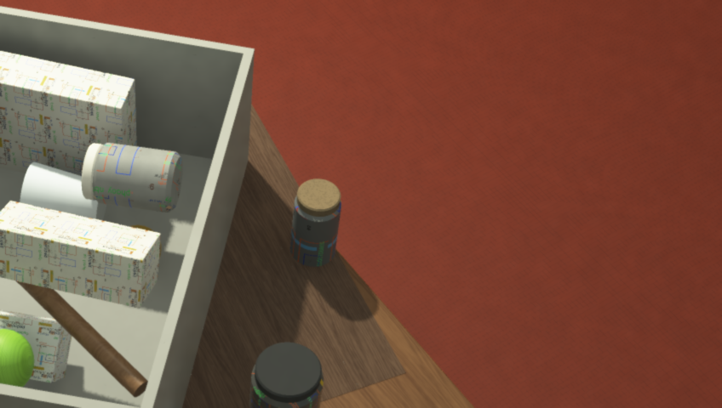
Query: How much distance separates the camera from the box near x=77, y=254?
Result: 5.3 ft.
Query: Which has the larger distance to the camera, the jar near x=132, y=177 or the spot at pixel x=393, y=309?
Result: The spot at pixel x=393, y=309.
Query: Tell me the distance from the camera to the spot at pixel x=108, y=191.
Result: 5.9 ft.
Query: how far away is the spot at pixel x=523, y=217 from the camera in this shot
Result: 9.4 ft.
